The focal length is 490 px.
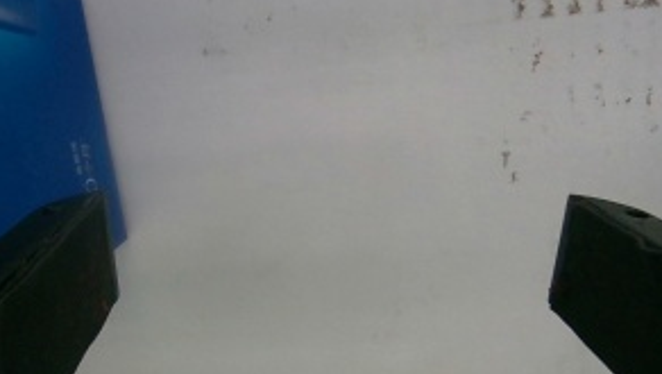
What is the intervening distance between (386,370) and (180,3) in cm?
20.5

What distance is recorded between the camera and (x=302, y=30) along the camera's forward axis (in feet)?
0.710

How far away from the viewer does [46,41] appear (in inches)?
6.76

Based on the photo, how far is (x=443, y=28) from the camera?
0.722 feet

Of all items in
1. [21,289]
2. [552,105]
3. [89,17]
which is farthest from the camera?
[552,105]

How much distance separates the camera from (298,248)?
0.239 m

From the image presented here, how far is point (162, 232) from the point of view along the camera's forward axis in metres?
0.233

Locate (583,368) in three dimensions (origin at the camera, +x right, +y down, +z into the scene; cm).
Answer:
(12.7, 9.2, 26.3)

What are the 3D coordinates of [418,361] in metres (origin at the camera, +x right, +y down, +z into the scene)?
(0.043, 0.089, 0.257)

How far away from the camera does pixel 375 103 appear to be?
22.6cm

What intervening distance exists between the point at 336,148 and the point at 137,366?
153 mm

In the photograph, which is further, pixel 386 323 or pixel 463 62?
pixel 386 323

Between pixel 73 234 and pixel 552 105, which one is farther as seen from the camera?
pixel 552 105

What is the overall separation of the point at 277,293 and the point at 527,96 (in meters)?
0.148

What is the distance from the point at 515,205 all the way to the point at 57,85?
8.11 inches

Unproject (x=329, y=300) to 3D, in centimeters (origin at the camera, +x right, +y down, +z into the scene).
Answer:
(-0.1, 5.6, 24.6)

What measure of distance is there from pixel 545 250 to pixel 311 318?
11.7 centimetres

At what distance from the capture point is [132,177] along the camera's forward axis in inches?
8.91

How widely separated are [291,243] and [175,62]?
10.0 centimetres

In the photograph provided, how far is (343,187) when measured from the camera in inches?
9.20

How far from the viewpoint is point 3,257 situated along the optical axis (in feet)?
0.220

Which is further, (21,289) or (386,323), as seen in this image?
(386,323)

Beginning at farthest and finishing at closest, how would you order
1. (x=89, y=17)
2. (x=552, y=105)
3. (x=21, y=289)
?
1. (x=552, y=105)
2. (x=89, y=17)
3. (x=21, y=289)
